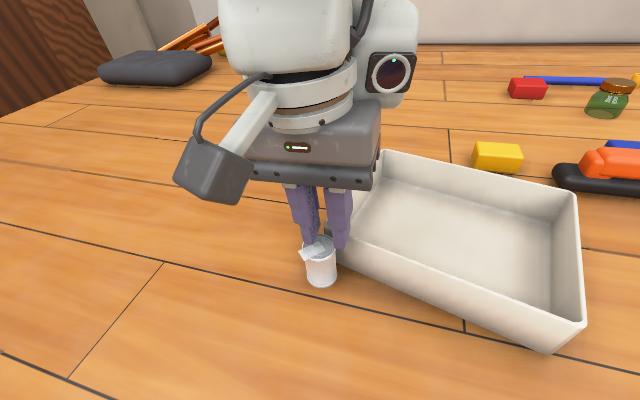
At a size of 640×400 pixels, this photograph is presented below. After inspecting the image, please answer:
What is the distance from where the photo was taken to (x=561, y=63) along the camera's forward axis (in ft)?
2.438

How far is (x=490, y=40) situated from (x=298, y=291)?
1030 millimetres

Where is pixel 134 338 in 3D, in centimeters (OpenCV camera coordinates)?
(-17.9, 13.4, 27.2)

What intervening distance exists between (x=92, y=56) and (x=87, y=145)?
91.2cm

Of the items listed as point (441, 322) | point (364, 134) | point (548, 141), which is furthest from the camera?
point (548, 141)

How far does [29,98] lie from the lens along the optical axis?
1.007m

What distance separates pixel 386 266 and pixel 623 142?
0.411 metres

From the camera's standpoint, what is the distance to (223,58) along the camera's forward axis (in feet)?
3.342

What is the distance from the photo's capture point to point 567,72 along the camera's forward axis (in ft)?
2.277

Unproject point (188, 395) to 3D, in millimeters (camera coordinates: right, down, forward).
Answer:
(-109, 162, 233)

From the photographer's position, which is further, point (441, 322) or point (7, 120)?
point (7, 120)

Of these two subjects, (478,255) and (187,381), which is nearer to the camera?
(187,381)

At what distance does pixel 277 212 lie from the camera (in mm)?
391

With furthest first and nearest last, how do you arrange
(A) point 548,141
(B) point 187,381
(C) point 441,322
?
(A) point 548,141 → (C) point 441,322 → (B) point 187,381

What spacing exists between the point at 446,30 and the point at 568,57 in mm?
346

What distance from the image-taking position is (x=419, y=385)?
227 millimetres

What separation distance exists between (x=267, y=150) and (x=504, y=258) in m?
0.278

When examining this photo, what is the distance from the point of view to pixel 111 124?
2.141 ft

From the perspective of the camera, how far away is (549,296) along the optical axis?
0.267m

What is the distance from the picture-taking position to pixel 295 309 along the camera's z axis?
283 millimetres

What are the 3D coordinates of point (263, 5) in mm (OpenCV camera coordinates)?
(-27, -92, 134)

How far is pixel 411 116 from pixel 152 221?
1.649 ft

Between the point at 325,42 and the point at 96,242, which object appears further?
the point at 96,242
